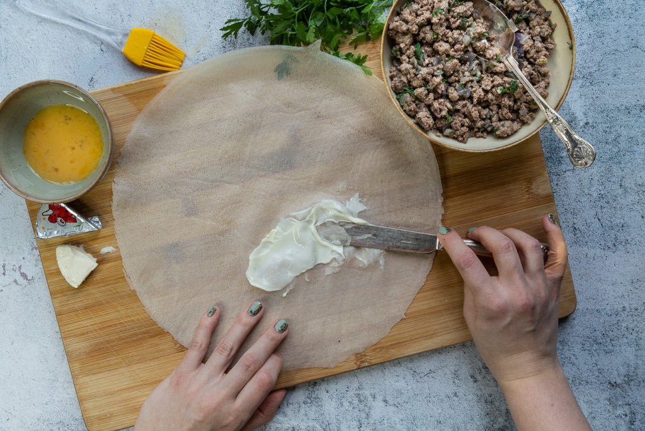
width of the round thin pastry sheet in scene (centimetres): 31.0
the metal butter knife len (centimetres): 21.7
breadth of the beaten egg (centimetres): 7.3
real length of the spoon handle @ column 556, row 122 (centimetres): 11.4
